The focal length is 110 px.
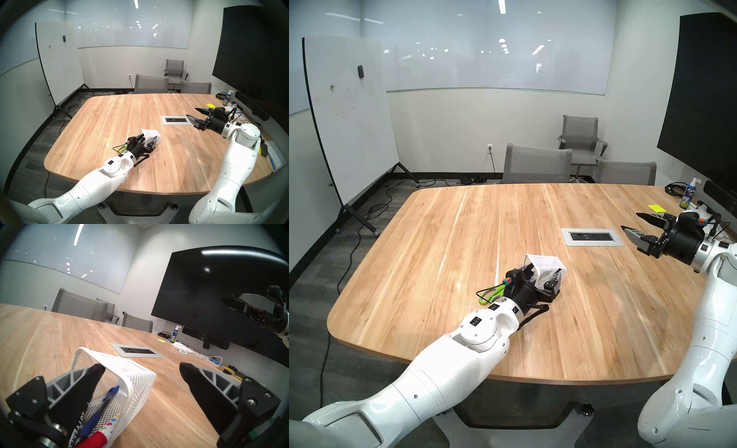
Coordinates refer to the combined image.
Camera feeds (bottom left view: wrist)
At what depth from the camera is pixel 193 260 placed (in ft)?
3.799

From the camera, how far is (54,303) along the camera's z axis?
2.662 feet

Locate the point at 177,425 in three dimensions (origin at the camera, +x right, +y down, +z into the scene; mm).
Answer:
(60, 161, 173)

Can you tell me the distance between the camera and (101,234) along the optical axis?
1916 millimetres

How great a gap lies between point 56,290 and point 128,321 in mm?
1817

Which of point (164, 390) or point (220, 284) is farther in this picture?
point (220, 284)

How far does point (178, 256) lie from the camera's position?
1.320m

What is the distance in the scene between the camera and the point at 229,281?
86.1 centimetres

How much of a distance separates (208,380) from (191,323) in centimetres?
113.3

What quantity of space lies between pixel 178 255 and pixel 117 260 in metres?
1.595

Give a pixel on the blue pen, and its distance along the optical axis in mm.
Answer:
(99, 410), 138 mm

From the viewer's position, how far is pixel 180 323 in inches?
47.10

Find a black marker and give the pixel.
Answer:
[77, 430]

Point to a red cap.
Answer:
(95,438)

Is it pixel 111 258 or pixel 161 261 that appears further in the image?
pixel 111 258

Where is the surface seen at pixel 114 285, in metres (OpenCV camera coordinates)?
(-0.689, -1.152, 2.489)

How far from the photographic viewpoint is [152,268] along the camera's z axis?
187.4cm

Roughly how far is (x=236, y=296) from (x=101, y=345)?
0.431 m

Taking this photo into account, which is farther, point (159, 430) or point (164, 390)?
point (164, 390)

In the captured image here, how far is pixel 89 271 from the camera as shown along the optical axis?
2.080 m
